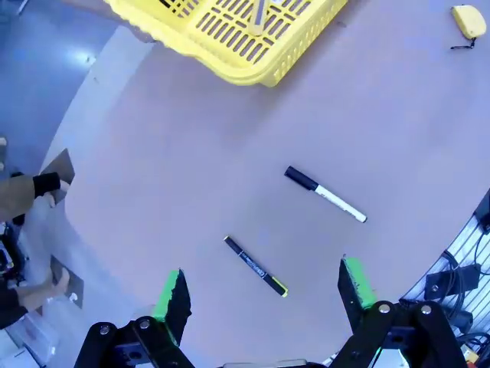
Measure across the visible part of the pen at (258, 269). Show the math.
True span ≈ 13.2 cm
Opposite edges: (224, 239), (286, 294)
Span in the image = sqrt((286 - 224)^2 + (294 - 239)^2) = 83 px
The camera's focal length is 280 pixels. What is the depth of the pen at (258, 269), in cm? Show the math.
Depth = focal length * true span / span in the image = 280 * 13.2 / 83 = 44.5 cm
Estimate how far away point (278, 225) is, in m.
0.41
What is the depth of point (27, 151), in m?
1.72
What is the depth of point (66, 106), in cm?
158.2
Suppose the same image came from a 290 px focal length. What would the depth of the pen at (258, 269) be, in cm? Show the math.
Depth = focal length * true span / span in the image = 290 * 13.2 / 83 = 46.1 cm
